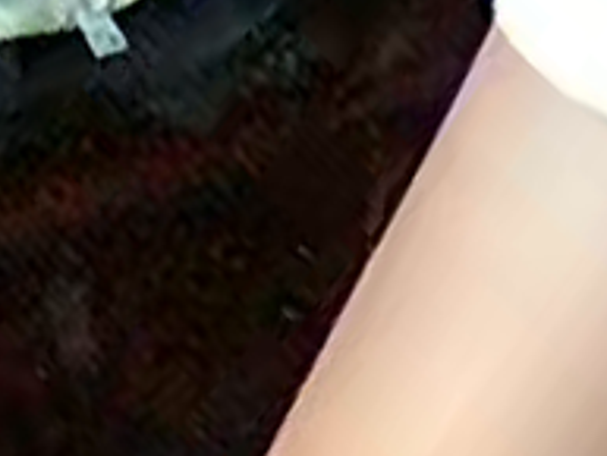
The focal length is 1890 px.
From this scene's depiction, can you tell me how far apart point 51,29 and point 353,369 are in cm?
58.8

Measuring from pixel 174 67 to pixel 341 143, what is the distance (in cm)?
12.8

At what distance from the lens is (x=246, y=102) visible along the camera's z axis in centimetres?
97.4

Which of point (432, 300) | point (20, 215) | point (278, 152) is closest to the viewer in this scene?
point (432, 300)

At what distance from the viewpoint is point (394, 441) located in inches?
12.90

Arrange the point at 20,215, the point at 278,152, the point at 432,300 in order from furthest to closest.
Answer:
the point at 278,152 > the point at 20,215 > the point at 432,300

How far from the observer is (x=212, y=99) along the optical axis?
956mm

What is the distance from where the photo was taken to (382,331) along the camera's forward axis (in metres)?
0.335

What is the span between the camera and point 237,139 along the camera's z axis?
972 millimetres

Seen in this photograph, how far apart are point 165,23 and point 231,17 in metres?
0.042

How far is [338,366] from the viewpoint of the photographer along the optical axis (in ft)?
1.119

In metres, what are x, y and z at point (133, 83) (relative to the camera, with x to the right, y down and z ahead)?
(-0.083, -0.071, 0.921)

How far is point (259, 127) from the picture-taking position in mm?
982

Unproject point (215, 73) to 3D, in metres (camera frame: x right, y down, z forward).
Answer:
(-0.044, -0.078, 0.953)

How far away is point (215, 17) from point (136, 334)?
0.165m

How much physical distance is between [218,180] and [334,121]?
90 millimetres

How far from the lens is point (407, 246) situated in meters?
0.334

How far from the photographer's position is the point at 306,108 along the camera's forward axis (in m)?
1.007

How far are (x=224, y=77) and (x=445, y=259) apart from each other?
63.9 cm

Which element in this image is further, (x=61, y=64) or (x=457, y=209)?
(x=61, y=64)

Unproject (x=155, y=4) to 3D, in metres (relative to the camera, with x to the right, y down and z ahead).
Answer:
(-0.072, -0.110, 0.924)

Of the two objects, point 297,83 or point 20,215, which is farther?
point 297,83

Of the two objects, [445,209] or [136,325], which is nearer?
[445,209]
